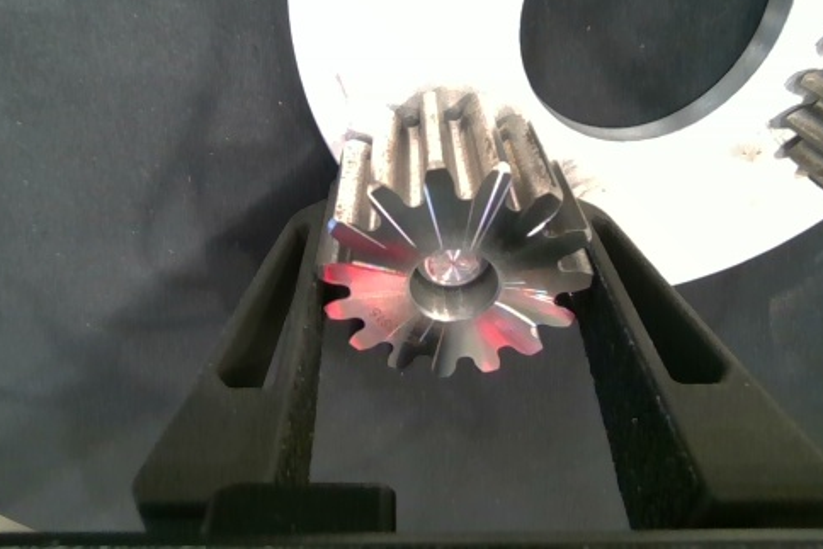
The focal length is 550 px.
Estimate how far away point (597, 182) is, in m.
0.121
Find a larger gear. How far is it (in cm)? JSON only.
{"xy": [459, 233], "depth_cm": 9.5}
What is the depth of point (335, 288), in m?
0.105
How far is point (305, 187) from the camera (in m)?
0.133
